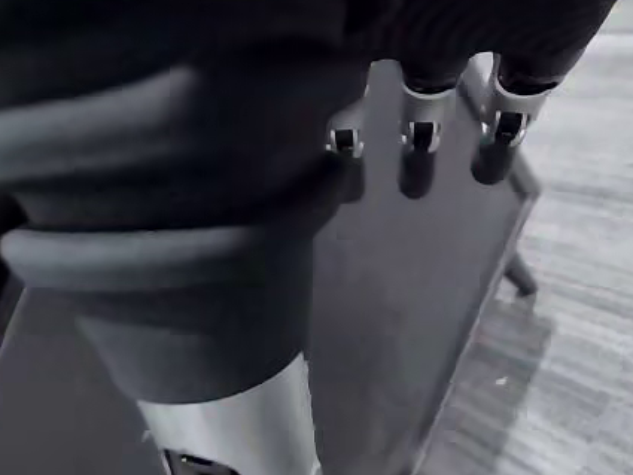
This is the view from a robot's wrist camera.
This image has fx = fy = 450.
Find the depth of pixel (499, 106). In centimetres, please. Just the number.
13.3

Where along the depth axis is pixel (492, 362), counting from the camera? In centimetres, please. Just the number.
61.8

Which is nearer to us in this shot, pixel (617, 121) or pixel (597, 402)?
pixel (597, 402)

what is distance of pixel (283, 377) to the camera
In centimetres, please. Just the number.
6.7

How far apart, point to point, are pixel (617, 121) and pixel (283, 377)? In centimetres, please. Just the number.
72.9

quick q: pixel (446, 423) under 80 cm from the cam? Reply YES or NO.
YES

